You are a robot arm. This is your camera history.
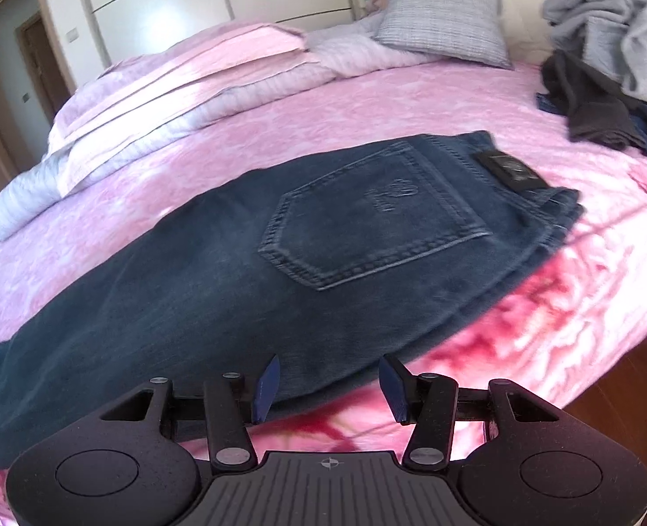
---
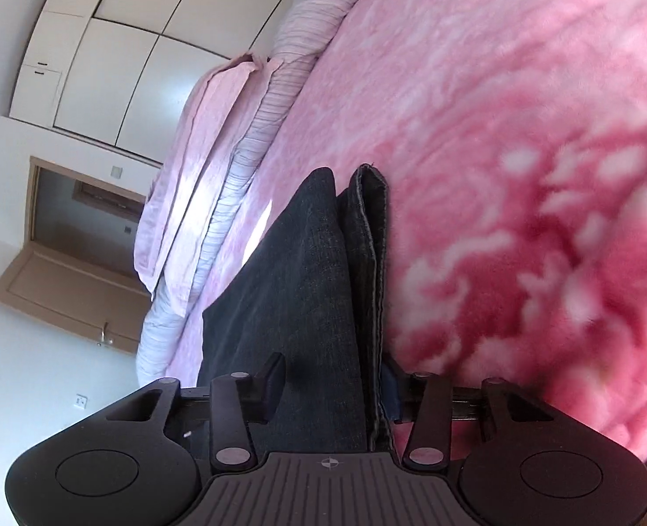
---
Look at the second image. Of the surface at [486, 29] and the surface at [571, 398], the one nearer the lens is the surface at [571, 398].
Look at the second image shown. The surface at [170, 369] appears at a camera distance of 40 inches.
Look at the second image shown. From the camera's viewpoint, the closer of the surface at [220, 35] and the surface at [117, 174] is the surface at [220, 35].
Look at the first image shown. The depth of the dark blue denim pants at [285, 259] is 10 inches.
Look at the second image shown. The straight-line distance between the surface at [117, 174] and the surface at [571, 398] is 98 inches.
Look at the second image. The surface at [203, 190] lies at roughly 29 inches from the camera.
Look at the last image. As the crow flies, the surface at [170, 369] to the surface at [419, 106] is 43 inches.
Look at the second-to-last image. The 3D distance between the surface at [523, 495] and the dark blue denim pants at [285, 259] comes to 9 inches.
